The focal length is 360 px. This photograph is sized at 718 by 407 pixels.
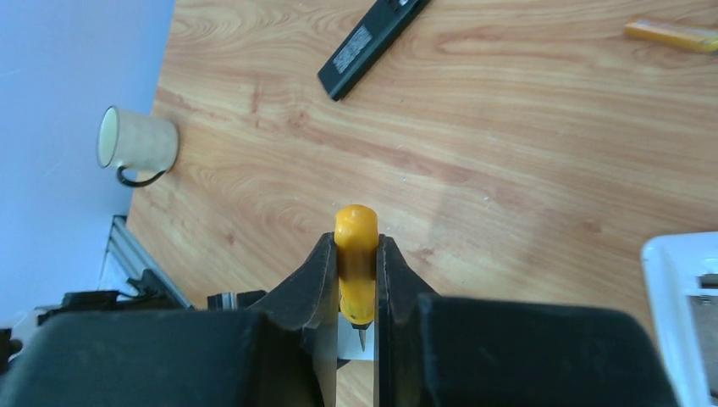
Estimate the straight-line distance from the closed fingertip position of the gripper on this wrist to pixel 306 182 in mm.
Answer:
219

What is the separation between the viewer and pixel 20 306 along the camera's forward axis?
25.57 inches

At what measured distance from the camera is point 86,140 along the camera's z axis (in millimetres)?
637

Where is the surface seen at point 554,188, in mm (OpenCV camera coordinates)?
(120, -8, 218)

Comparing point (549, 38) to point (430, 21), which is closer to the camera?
point (549, 38)

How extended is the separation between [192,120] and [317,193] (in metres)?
0.299

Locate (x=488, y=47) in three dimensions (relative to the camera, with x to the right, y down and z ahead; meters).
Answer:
(0.093, -0.107, 0.253)

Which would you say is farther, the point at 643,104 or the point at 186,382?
the point at 643,104

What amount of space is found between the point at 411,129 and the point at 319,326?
0.236 metres

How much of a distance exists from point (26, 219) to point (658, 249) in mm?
835

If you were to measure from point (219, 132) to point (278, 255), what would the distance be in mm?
207

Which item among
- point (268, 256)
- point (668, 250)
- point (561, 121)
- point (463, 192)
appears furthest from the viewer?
point (268, 256)

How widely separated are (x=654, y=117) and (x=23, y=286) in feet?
2.945

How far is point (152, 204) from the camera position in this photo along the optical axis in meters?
0.602

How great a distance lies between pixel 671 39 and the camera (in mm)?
184

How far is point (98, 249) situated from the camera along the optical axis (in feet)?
2.339

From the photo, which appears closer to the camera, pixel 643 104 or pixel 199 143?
pixel 643 104

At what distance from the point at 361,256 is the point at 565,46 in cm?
19.4

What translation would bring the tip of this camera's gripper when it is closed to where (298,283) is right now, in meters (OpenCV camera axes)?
(-0.009, 0.003, -0.055)

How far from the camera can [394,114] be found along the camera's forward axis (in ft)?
0.984

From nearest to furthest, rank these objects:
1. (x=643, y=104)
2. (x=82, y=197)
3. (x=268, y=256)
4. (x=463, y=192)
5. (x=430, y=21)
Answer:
(x=643, y=104)
(x=463, y=192)
(x=430, y=21)
(x=268, y=256)
(x=82, y=197)

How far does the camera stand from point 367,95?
1.054 ft

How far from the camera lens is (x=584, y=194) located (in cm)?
20.8

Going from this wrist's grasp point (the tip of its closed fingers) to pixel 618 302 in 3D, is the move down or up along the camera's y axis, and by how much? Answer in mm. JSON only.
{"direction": "down", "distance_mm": 36}

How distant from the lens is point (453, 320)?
0.034 meters

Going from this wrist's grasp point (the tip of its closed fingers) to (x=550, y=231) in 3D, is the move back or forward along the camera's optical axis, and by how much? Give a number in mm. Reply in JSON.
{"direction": "forward", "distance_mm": 68}

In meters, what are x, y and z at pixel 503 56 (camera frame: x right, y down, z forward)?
(0.100, -0.098, 0.245)
